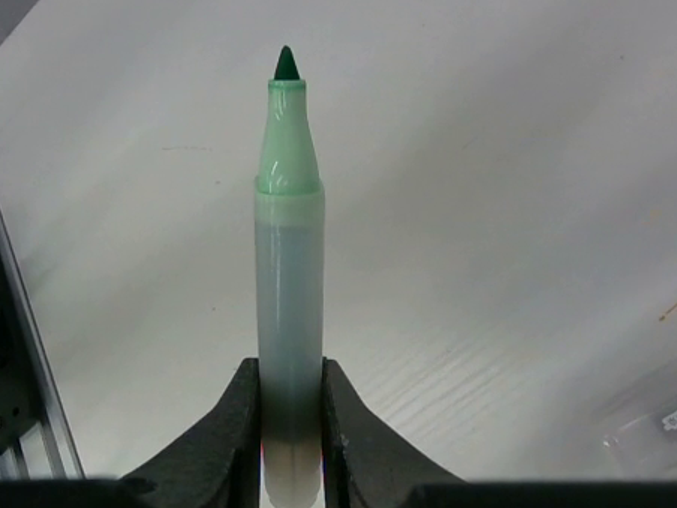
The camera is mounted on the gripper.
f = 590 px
Question: The spot at (412, 351) is less than 10 centimeters from camera, true? Return a boolean.
Answer: False

Question: Find the depth of the spot at (30, 376). Give it in centimeters.
Answer: 37

Question: Report the depth value at the spot at (400, 51). Give it in centimeters.
Answer: 33

Question: Give me the range from the camera to the spot at (541, 105). Give it in centimeters.
Answer: 28

Question: Tell me how far into the scene the spot at (249, 14) sits, measured from the camera. Give it in centimeters.
Answer: 39

